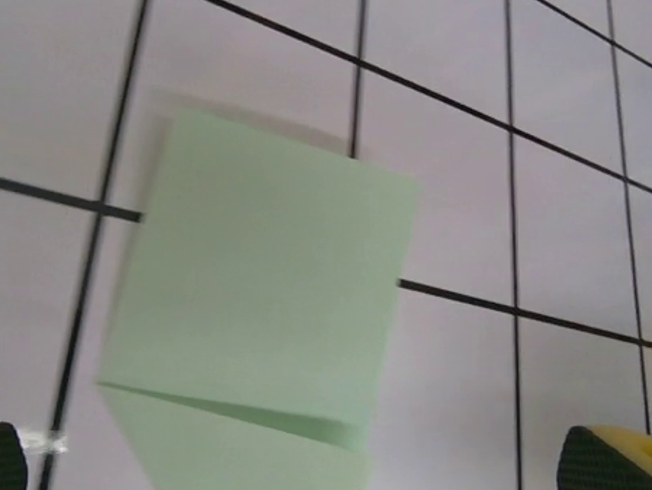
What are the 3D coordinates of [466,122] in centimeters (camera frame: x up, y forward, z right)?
(6.2, 29.8, 7.1)

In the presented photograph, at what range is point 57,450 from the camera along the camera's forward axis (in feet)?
0.545

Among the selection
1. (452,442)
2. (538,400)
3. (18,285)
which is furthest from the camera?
(538,400)

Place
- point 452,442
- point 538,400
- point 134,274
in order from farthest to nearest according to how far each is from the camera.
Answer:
point 538,400
point 452,442
point 134,274

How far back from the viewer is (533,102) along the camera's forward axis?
333 millimetres

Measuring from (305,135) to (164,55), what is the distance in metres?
0.065

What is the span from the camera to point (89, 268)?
18.3cm

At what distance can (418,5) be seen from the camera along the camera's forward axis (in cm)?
29.9

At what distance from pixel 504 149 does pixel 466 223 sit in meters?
0.056

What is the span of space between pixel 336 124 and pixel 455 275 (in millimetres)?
88

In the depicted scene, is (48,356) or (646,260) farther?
(646,260)

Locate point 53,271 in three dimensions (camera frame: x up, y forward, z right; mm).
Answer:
(-8, 177, -87)

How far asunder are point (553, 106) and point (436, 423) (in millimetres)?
202

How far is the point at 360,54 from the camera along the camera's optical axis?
0.884ft

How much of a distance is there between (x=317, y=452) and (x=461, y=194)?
14.2cm

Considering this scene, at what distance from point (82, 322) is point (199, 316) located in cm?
4.0

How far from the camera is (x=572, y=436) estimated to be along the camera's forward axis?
9.4 centimetres

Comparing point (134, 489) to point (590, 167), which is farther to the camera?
point (590, 167)

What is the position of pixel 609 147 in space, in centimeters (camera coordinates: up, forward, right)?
(6.0, 36.3, 17.3)

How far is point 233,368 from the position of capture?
0.202 meters

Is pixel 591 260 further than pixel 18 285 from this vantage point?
Yes

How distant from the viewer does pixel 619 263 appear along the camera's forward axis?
1.118 ft

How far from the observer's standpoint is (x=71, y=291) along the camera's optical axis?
0.179 metres
